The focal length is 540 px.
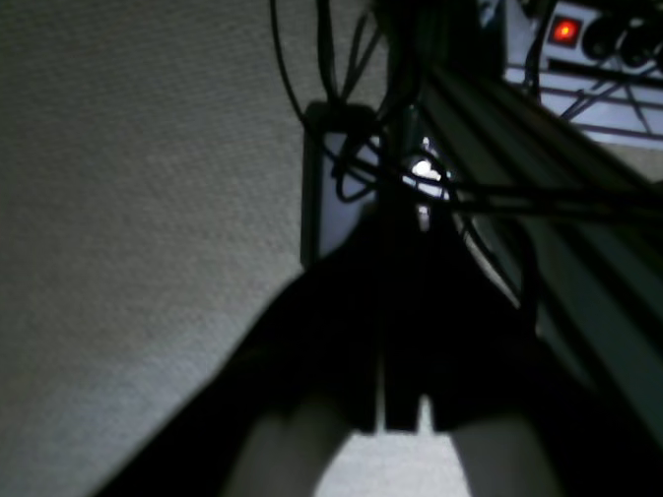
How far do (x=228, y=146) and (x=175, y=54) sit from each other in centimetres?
9.9

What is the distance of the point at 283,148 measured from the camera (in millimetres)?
610

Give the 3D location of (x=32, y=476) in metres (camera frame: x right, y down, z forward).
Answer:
(-0.455, 0.353, 0.862)

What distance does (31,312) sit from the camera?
2.361 feet

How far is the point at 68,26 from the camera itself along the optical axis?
57.1 centimetres

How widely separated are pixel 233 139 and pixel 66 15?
0.185 metres

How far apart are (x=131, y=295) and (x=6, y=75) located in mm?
265

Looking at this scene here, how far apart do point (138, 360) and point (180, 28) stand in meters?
0.425

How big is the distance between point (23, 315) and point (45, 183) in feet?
0.621

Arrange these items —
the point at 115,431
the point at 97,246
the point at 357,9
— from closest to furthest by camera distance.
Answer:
the point at 357,9 → the point at 97,246 → the point at 115,431

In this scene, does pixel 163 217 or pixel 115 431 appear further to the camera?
pixel 115 431

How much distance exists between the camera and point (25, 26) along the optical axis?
22.55 inches

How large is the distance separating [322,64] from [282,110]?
0.212 feet

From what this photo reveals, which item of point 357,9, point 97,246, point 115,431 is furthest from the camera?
point 115,431

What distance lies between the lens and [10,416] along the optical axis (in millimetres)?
804

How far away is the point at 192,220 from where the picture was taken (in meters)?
0.652

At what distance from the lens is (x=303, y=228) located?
24.75 inches

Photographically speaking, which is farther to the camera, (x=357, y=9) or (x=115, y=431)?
(x=115, y=431)

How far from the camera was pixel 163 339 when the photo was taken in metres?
0.731

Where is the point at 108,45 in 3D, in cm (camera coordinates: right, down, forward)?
(-21.4, -19.7, 57.6)

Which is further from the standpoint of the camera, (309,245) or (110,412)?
(110,412)

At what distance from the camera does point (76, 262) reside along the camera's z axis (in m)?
0.682

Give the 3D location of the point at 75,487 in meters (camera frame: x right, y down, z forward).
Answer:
(-0.400, 0.380, 0.877)
